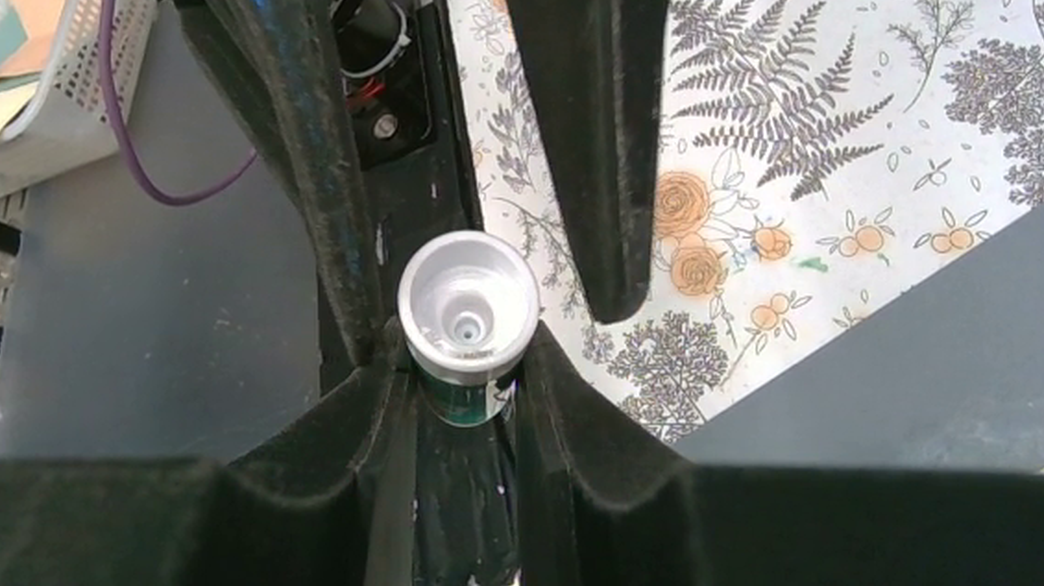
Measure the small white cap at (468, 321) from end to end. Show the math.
Physical size ≈ 2.1 cm
Opposite edges: (468, 231), (468, 385)
Size in the image = 385 - 231 = 154 px
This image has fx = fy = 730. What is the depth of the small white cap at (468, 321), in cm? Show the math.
Distance = focal length × physical size / size in the image = 730 × 2.1 / 154 = 10.0 cm
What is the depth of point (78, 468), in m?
0.034
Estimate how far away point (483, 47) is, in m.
0.511
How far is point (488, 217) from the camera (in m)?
0.454
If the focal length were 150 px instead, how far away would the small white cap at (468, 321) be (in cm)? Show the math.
Distance = focal length × physical size / size in the image = 150 × 2.1 / 154 = 2.0 cm
